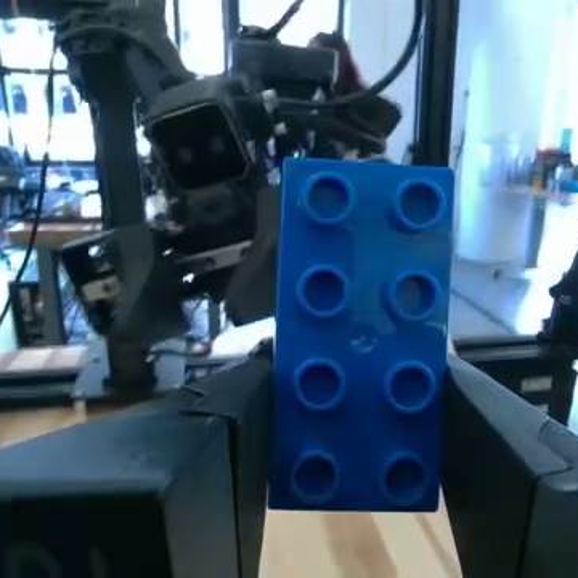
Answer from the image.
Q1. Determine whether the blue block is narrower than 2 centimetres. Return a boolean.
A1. false

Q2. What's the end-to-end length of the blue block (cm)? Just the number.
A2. 6.2

